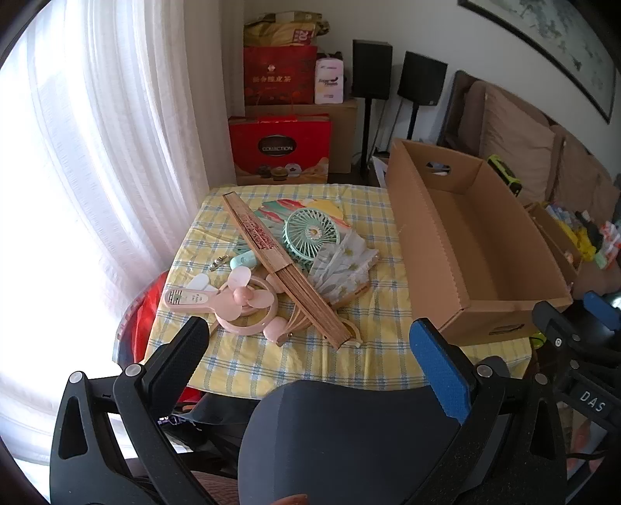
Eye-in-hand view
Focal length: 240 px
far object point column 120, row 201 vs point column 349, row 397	point column 120, row 201
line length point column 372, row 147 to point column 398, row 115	21 centimeters
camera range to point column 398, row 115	98 centimeters
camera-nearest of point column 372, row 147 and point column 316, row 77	point column 316, row 77
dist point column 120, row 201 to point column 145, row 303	23 centimeters
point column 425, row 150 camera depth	44 centimeters
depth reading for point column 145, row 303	44 centimeters
